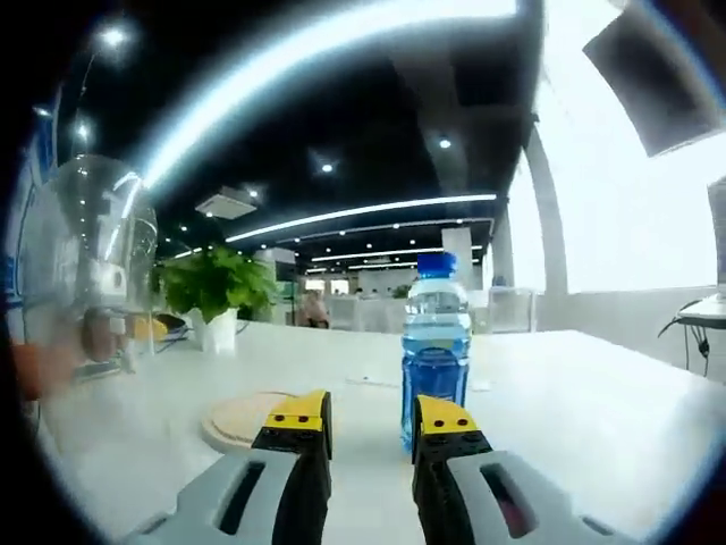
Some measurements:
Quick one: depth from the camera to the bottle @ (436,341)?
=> 0.20 metres
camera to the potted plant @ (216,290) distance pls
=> 0.54 metres
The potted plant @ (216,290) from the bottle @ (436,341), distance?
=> 0.58 metres
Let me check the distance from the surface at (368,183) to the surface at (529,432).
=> 3.78 metres
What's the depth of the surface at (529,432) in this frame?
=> 0.19 metres
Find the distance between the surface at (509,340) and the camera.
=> 0.75 metres
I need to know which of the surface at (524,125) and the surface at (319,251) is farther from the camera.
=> the surface at (319,251)
